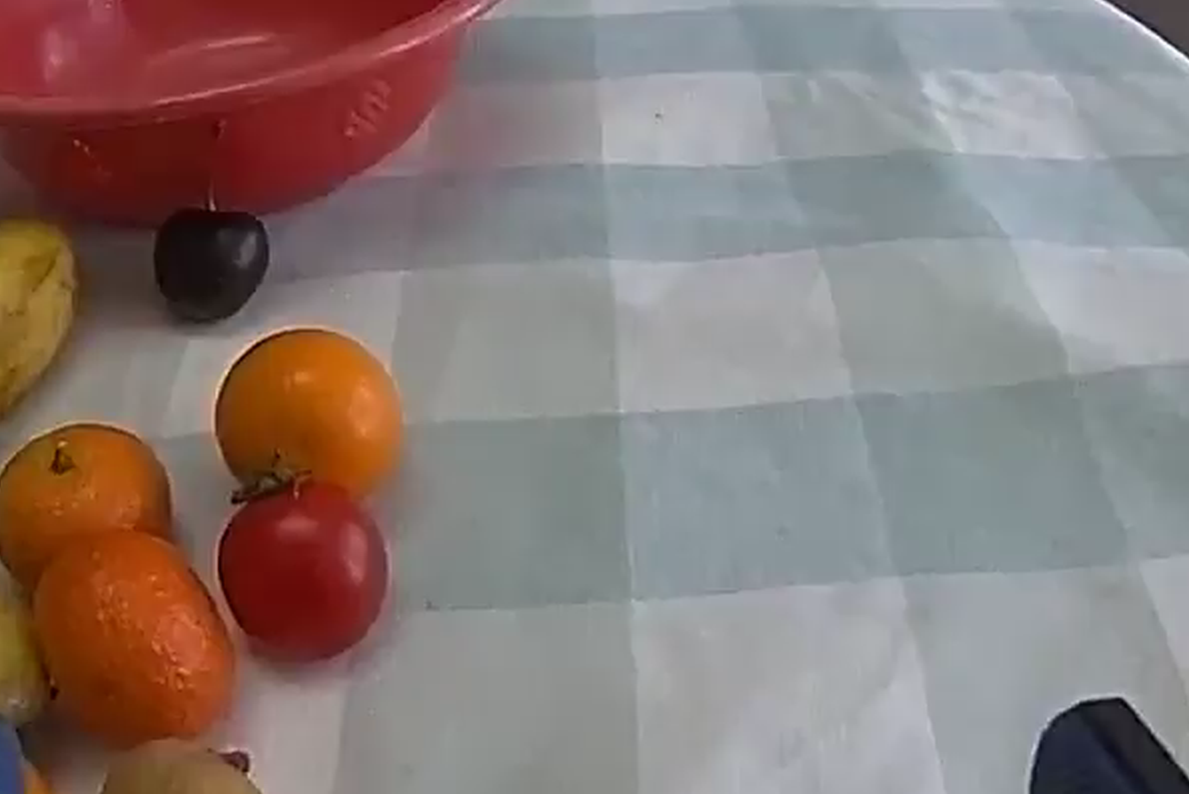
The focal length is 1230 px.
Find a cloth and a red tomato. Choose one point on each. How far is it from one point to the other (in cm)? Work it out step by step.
Cloth: pixel (870, 349), depth ≈ 28.1 cm
Red tomato: pixel (302, 557), depth ≈ 21.4 cm
Gap in the image plane ≈ 12.7 cm
Depth gap = 28.1 − 21.4 = 6.7 cm
Straight-line distance = √(gap in the image plane² + depth gap²) = √(12.7² + 6.7²) = 14.4 cm
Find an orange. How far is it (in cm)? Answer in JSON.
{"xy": [136, 647], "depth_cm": 19.3}
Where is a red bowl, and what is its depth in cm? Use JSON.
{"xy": [236, 41], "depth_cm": 42.7}
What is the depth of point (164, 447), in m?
0.273
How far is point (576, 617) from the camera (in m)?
0.229
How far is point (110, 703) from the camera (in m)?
0.192
